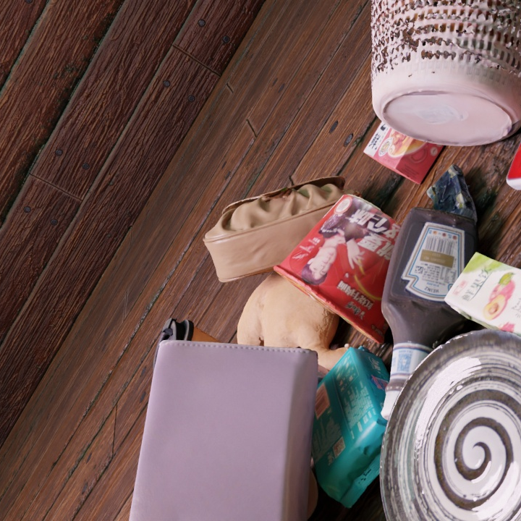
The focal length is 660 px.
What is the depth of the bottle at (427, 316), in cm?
59.0
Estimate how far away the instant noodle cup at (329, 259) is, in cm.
68.8
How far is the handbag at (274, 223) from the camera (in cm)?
84.4
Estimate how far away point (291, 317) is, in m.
0.77
